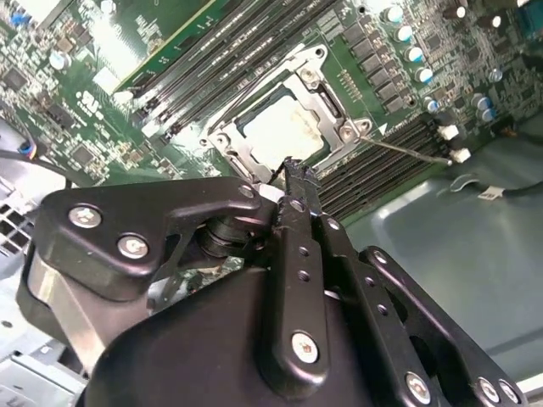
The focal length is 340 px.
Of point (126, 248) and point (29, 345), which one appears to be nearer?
point (126, 248)

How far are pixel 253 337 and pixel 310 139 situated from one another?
17.1 cm

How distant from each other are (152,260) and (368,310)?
51 millimetres

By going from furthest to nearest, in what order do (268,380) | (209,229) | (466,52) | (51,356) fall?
1. (51,356)
2. (466,52)
3. (209,229)
4. (268,380)

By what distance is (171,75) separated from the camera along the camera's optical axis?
204 millimetres

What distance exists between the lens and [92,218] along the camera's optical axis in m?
0.070

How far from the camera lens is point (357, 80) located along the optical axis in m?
0.209

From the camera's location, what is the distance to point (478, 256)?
0.593 feet

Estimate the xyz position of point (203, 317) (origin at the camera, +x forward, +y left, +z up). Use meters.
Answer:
(0.066, 0.013, -0.023)

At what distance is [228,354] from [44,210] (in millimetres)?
46

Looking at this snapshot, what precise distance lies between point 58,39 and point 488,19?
0.815ft

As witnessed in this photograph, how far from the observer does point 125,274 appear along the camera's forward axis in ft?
0.210

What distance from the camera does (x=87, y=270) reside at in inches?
2.55

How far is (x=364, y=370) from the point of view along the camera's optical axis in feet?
0.234

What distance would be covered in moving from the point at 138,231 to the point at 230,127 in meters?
0.155

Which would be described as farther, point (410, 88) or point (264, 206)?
point (410, 88)

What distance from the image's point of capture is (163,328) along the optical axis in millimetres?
60

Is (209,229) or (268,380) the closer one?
(268,380)

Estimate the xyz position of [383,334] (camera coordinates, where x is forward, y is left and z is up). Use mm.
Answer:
(74, -25, -29)

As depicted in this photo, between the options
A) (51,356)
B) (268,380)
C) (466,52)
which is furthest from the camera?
(51,356)

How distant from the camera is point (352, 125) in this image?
0.220 meters

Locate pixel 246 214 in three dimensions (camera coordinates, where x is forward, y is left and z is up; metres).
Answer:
(0.108, 0.007, -0.004)

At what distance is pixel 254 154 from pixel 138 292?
0.167 m
